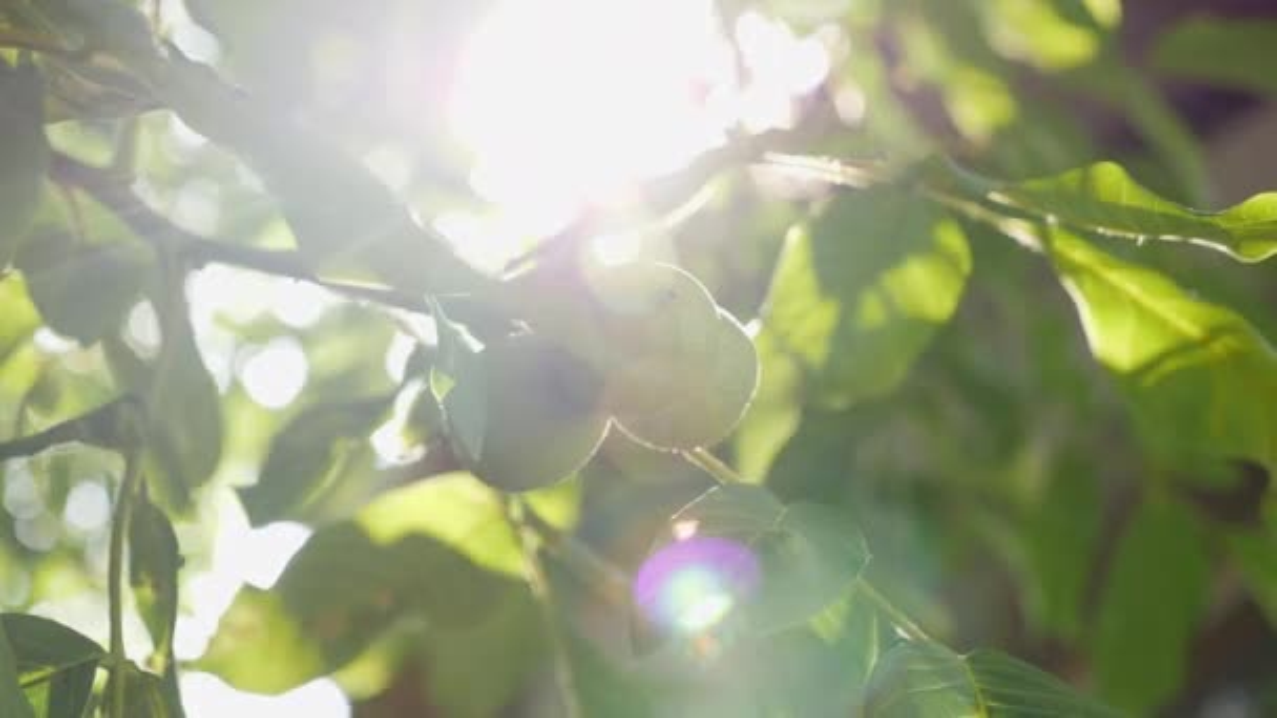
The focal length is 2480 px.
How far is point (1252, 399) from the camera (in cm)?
72.4
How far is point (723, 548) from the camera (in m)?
0.589
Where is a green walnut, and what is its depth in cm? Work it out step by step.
Pixel: (528, 414)
Edges: (452, 429), (599, 397)
Span in pixels = sqrt((599 - 452)^2 + (429 - 397)^2) = 150 px
Real span ≈ 3.7 cm
Depth = focal length * real span / span in pixels = 2480 * 3.7 / 150 = 61.2 cm
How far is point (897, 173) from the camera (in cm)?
71.7
